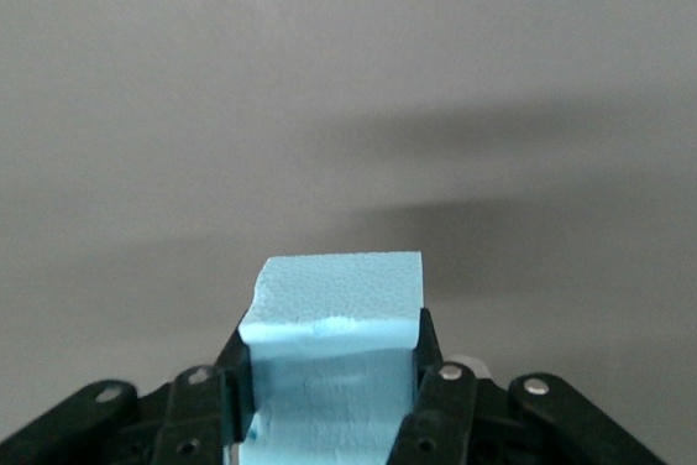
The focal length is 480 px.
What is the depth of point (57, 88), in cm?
30.7
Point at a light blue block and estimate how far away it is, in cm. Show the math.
Location: (330, 325)
Edges: (251, 358), (410, 358)
Size in pixels = 410 - 251 = 159 px
Physical size: about 4.4 cm
Distance = focal length * physical size / size in pixels = 480 * 4.4 / 159 = 13.3 cm
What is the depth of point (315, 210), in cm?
32.7
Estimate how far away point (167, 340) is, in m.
0.36
